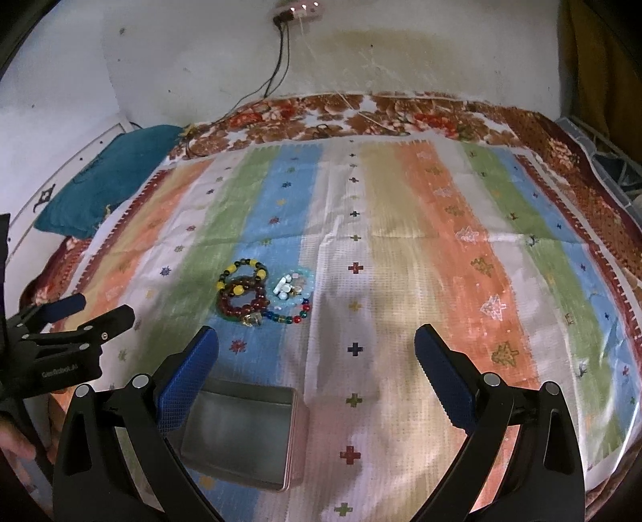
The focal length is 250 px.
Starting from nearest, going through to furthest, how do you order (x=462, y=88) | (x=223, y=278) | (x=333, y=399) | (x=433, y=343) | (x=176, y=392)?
(x=176, y=392) → (x=433, y=343) → (x=333, y=399) → (x=223, y=278) → (x=462, y=88)

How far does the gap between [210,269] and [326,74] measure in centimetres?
81.7

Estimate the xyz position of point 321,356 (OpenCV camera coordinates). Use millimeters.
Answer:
(1, 104, 261)

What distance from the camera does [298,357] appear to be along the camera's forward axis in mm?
264

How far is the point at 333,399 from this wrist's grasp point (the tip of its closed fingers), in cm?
14.2

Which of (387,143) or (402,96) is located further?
(402,96)

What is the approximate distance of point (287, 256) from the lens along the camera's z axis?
0.368 metres

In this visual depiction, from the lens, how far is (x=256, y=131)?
75.5 centimetres

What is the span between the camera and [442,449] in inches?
6.63

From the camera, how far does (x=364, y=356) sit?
0.827 feet

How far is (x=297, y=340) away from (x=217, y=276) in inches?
6.85

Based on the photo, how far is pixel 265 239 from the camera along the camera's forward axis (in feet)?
1.312

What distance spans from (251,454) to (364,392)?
0.446ft

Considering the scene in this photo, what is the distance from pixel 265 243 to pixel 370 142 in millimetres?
435

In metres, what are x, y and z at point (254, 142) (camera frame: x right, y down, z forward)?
(-0.210, -0.386, 0.710)

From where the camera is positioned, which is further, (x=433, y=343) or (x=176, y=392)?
(x=433, y=343)

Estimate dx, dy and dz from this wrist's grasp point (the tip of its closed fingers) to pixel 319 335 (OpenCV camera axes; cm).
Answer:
(-0.2, 4.8, 14.9)

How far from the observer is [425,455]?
168mm

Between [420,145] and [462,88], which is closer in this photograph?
[420,145]

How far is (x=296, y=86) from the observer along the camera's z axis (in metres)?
0.769

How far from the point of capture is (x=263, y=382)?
25.0cm

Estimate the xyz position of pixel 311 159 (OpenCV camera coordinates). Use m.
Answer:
(-0.022, -0.254, 0.572)

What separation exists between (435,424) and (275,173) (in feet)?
1.837

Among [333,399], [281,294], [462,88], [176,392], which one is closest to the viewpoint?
[176,392]

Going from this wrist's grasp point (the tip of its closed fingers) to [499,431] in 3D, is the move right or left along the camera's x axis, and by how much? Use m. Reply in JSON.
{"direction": "right", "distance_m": 0.049}

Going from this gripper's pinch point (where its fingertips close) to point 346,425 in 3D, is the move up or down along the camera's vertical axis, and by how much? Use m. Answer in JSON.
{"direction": "down", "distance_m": 0.122}

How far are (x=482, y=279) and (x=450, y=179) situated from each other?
0.922 feet
